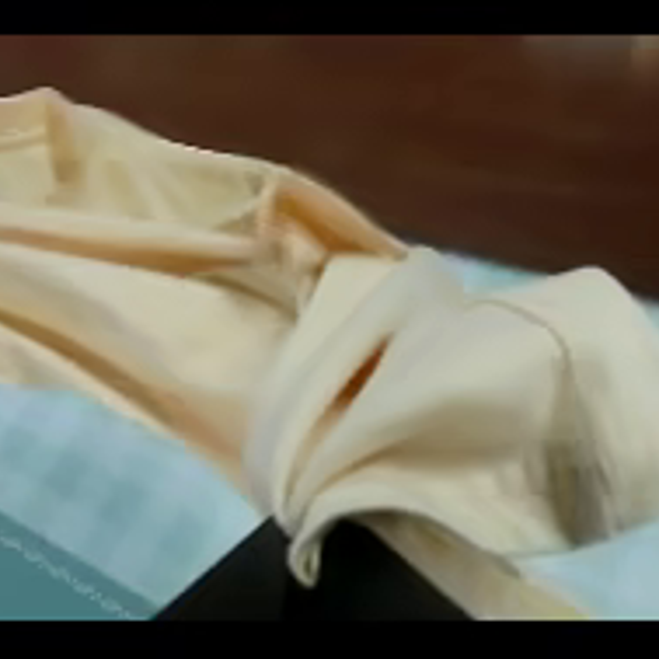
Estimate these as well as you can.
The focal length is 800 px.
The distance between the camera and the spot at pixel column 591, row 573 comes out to 51 cm.
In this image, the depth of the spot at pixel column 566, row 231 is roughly 61 cm.
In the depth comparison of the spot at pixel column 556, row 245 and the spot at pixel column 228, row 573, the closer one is the spot at pixel column 228, row 573.
